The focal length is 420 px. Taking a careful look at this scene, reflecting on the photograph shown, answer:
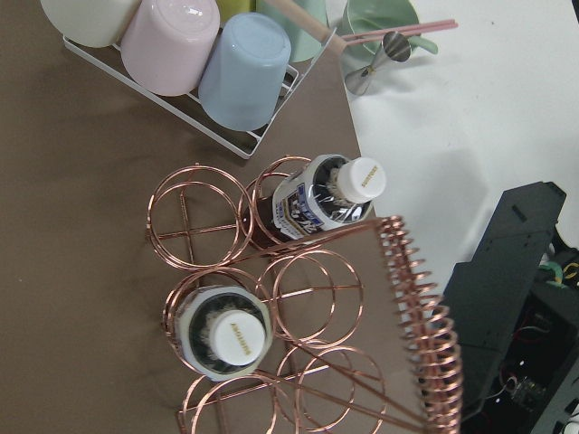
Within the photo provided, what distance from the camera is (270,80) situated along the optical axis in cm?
37.0

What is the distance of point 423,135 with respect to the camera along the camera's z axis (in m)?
0.721

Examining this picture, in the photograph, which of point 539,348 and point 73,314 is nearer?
point 73,314

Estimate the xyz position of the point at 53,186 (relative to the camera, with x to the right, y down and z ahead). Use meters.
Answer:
(-0.237, -0.033, 0.421)

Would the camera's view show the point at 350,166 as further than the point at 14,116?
No

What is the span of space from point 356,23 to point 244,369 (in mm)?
624

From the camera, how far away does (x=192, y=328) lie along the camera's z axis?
27.3 centimetres

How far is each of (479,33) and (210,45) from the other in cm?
66.7

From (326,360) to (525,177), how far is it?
55.4 cm

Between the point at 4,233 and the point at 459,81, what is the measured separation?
0.740 meters

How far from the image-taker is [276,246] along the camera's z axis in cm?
39.3

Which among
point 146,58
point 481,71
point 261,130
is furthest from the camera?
point 481,71

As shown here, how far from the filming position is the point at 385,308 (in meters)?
0.527

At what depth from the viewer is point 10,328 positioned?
38.9cm

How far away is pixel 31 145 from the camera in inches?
16.55

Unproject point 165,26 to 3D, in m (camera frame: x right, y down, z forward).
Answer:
(-0.098, -0.152, 0.330)

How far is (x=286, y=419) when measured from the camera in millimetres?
463

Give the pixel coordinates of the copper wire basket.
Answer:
(307, 298)
